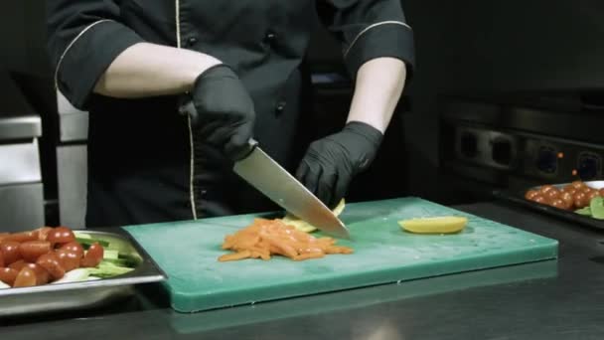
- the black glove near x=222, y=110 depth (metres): 1.8
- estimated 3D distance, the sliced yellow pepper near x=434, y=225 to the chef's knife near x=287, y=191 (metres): 0.2
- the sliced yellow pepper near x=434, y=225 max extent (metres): 0.1
